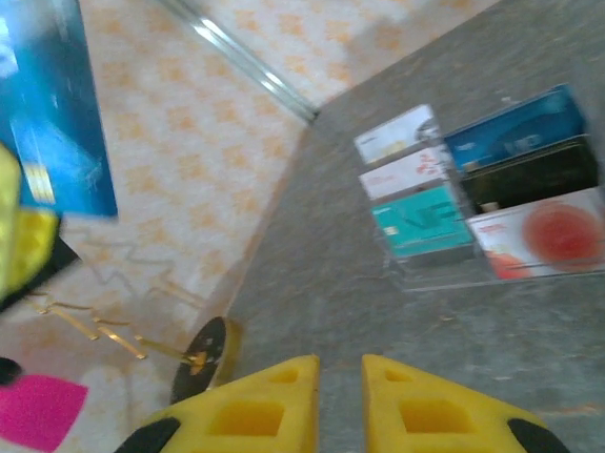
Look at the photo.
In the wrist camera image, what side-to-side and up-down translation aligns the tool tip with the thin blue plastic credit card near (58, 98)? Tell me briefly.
Roughly 81 mm left and 53 mm up.

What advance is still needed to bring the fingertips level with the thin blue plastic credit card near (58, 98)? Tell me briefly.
Something like 51 mm.

